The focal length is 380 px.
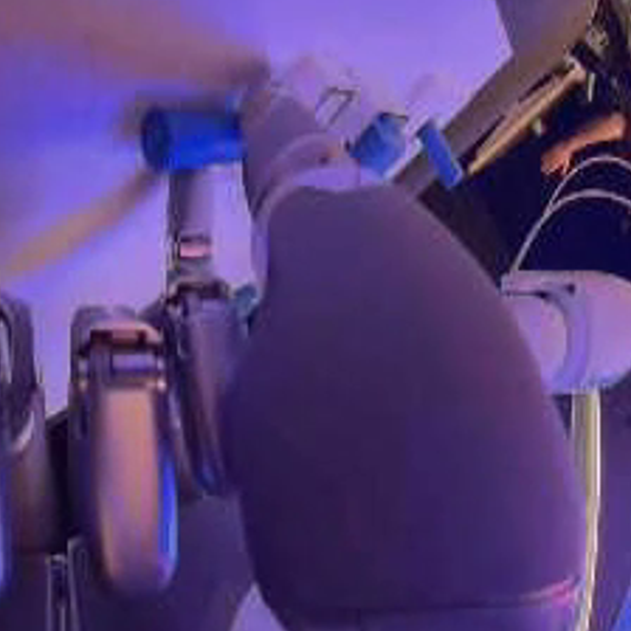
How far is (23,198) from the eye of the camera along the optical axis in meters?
0.085

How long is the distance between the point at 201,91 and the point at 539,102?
1639mm

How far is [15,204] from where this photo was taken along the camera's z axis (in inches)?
3.29

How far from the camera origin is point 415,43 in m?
0.169

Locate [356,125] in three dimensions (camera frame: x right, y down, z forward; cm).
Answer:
(1.9, -6.5, 15.5)

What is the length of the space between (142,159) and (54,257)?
0.047 meters

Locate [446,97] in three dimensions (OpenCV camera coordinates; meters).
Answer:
(0.107, -0.135, 0.273)

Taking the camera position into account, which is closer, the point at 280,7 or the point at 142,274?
the point at 280,7

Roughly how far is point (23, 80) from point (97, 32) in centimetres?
1.9

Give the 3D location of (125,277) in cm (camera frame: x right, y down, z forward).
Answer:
(-9.3, -1.4, 17.0)

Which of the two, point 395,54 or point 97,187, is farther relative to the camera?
point 395,54

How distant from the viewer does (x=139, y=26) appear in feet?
0.234

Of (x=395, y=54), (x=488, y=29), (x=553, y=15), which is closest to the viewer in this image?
(x=395, y=54)

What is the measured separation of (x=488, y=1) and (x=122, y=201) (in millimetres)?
215

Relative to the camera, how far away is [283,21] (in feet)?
0.335

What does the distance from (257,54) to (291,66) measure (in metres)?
0.019

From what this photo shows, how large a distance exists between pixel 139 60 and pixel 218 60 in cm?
2.6

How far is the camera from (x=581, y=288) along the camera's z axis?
0.389 m

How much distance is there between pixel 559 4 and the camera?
276 mm

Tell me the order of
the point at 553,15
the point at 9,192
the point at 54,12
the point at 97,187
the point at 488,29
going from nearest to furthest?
the point at 54,12
the point at 9,192
the point at 97,187
the point at 488,29
the point at 553,15

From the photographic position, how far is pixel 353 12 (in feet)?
0.392

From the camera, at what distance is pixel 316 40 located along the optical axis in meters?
0.121

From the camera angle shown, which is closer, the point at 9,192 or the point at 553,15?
the point at 9,192
